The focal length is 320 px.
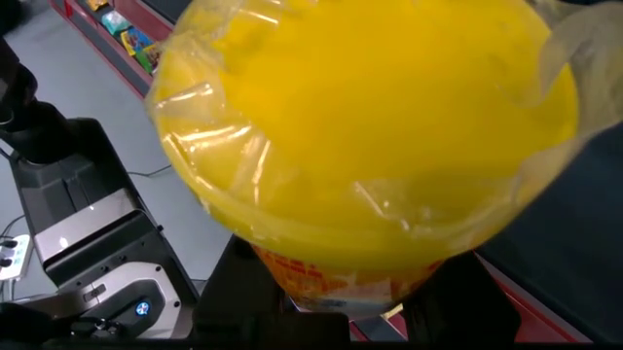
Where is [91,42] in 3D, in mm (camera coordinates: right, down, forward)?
(-1282, -789, 1869)

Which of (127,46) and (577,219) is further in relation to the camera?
(127,46)

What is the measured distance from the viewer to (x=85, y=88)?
179.2 centimetres

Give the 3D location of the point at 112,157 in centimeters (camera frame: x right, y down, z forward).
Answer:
(-33.4, -3.1, 54.0)

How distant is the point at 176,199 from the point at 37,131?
3.093ft

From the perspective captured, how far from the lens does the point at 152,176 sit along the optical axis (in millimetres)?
1474

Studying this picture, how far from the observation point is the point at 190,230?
1.309m

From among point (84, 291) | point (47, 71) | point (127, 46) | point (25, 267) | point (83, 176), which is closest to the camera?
point (84, 291)

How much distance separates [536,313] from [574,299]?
23 millimetres

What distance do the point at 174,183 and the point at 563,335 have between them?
1.456 meters

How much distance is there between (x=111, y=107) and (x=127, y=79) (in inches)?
7.09

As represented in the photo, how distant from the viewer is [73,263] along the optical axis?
0.443 m

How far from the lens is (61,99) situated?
1786mm

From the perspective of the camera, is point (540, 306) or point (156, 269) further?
point (156, 269)

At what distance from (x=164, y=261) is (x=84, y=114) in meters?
1.663

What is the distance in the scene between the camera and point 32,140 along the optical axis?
1.588 feet

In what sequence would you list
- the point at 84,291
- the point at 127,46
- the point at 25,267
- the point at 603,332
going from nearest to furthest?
1. the point at 603,332
2. the point at 84,291
3. the point at 127,46
4. the point at 25,267

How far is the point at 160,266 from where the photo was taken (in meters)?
0.442

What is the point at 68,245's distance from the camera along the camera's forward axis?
0.449 meters

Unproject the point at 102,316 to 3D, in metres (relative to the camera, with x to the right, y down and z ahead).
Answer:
(-0.264, 0.179, 0.408)

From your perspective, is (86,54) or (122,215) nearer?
(122,215)

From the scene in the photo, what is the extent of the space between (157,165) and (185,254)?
0.454 m

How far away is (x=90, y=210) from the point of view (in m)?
0.480
